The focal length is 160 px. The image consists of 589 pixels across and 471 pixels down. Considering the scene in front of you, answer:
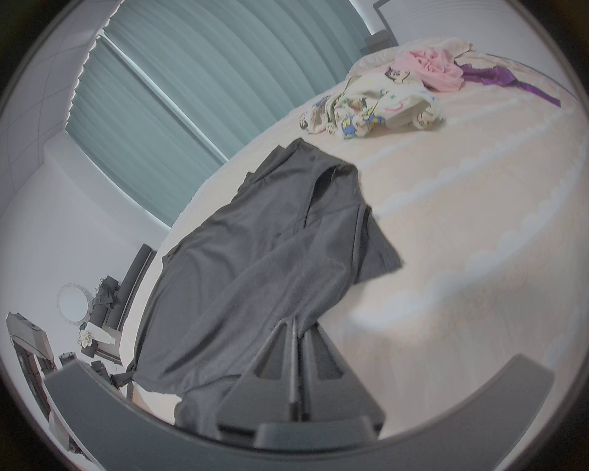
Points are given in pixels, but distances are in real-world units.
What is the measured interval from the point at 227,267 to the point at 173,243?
60.5cm

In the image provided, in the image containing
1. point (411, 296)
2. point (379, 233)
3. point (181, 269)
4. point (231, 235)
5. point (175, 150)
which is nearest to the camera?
point (411, 296)

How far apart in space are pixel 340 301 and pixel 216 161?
1889mm

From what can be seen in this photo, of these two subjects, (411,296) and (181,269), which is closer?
(411,296)

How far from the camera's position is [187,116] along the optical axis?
1137 millimetres

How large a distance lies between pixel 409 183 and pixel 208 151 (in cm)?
187.5

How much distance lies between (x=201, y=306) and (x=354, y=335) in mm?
192

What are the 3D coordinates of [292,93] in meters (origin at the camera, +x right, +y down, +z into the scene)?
(-0.017, -1.239, 1.093)

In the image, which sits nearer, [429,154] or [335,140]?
[429,154]

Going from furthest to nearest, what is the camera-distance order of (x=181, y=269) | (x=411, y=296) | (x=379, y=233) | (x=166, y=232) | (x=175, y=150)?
(x=166, y=232) > (x=175, y=150) > (x=181, y=269) > (x=379, y=233) > (x=411, y=296)

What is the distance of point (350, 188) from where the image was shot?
15.7 cm

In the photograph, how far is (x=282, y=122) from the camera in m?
0.768

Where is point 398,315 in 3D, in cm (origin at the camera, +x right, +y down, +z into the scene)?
(6.2, 4.7, 7.7)

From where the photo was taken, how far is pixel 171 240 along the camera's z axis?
67.5 centimetres

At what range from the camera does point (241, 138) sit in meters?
1.378

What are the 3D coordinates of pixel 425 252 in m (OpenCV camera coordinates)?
(0.087, 0.011, 0.087)

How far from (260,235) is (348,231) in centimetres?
12.0

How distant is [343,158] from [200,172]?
193.5 centimetres

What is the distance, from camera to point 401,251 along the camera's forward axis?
98 millimetres

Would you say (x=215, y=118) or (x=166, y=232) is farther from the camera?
(x=166, y=232)

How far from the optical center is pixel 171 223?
219.3 centimetres

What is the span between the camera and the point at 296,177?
23.0cm

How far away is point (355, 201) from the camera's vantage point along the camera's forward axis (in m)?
0.143
